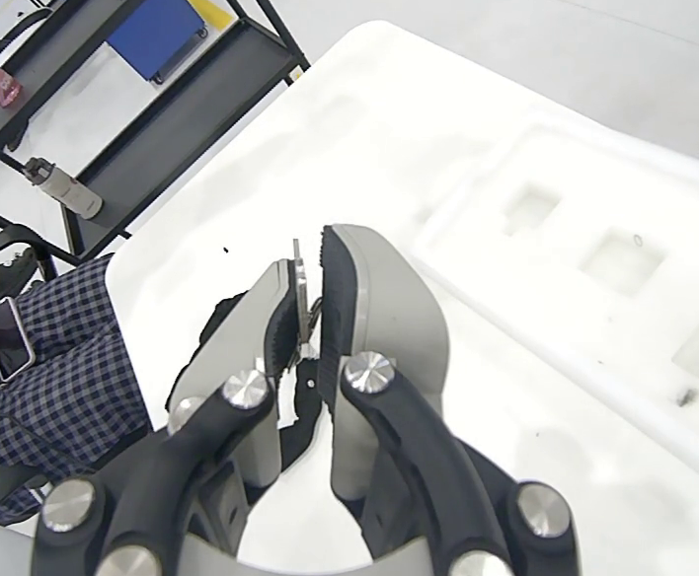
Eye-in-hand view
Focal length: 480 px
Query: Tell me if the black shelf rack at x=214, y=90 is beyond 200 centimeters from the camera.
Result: No
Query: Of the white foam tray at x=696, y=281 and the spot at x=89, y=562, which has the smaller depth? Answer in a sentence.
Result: Pretty sure it's the spot at x=89, y=562.
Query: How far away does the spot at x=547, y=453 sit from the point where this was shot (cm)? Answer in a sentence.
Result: The camera is 39.3 centimeters from the spot at x=547, y=453.
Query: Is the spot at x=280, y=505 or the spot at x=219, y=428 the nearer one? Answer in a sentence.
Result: The nearer one is the spot at x=219, y=428.
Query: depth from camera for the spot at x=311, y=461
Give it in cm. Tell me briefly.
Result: Maybe 47.4 centimeters.
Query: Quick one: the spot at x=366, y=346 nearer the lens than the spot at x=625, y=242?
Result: Yes
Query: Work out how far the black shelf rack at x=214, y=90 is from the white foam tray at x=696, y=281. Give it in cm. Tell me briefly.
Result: Straight line: 118.7 centimeters.
